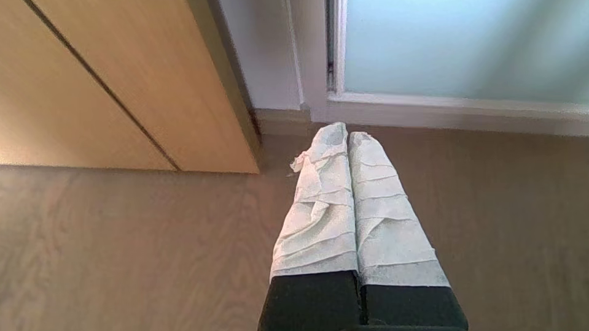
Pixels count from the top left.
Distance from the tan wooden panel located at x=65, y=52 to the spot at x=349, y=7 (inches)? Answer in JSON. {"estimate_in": 13.8}
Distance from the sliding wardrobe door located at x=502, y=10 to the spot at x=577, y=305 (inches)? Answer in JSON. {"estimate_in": 18.8}
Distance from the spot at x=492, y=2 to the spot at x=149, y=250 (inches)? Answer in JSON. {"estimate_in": 25.9}
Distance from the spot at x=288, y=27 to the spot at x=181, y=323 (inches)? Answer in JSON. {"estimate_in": 19.3}
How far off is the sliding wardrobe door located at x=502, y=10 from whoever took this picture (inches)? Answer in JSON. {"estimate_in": 20.0}
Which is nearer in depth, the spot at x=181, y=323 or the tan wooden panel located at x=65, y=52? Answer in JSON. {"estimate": "tan wooden panel located at x=65, y=52"}
